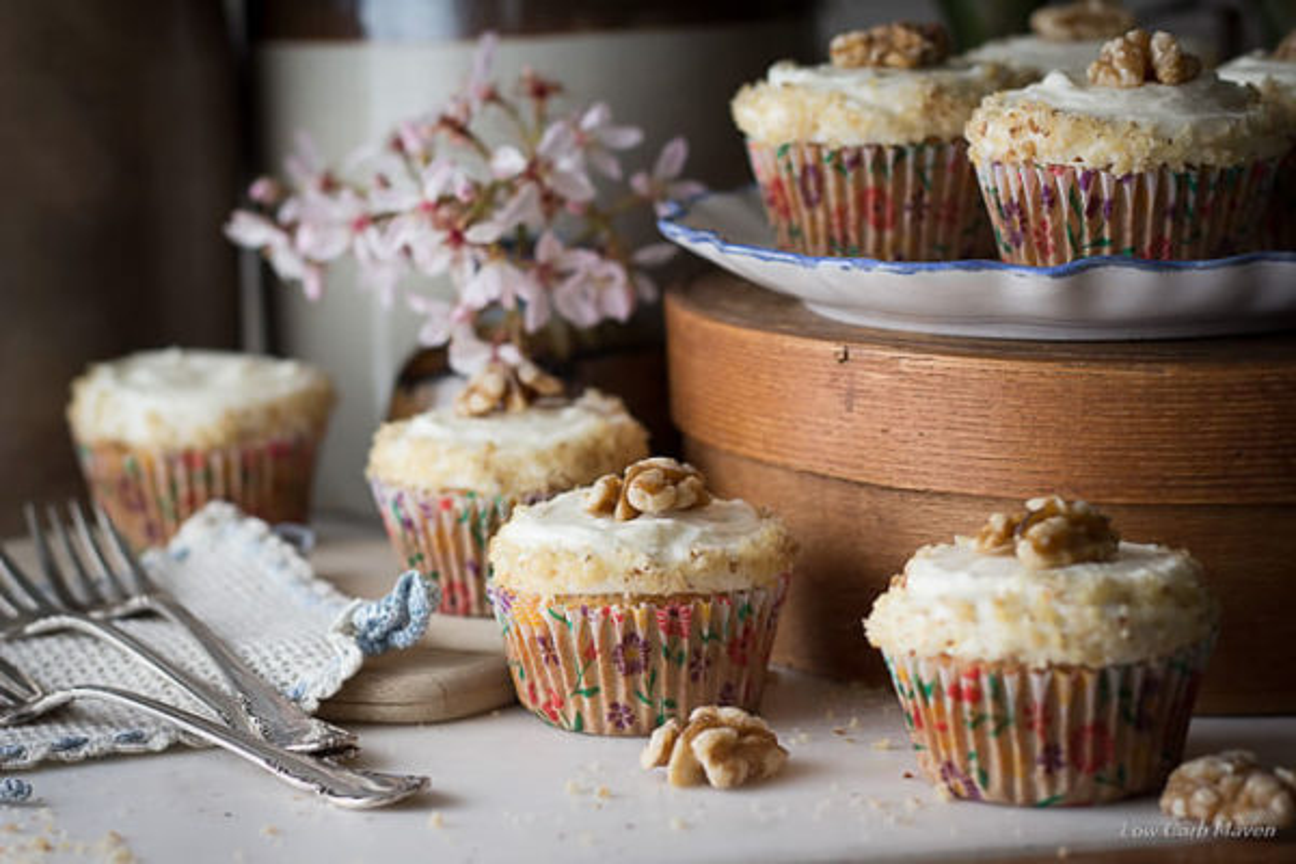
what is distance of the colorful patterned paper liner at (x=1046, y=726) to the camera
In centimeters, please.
62.2
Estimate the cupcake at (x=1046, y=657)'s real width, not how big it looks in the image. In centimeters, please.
6.6
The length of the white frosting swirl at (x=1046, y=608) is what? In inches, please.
2.8
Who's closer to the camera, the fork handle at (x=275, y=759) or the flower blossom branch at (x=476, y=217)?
fork handle
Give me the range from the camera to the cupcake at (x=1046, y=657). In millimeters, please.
614
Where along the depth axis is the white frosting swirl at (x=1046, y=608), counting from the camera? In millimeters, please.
613
